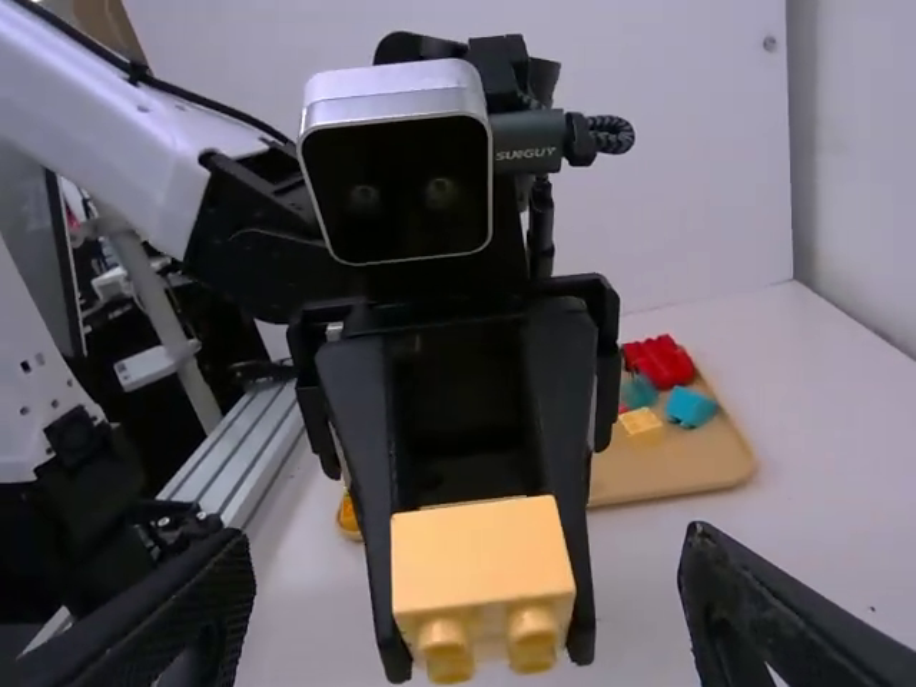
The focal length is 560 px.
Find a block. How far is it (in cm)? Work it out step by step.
Position in the image: (483, 574)
Opposite edges: (392, 601), (573, 579)
Size in pixels = sqrt((573 - 392)**2 + (601 - 579)**2) = 182 px
Actual size ~ 3.1 cm
Depth = focal length * actual size / size in pixels = 560 * 3.1 / 182 = 9.5 cm
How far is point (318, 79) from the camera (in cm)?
12.2
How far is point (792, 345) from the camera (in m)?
0.63
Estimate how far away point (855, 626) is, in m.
0.06
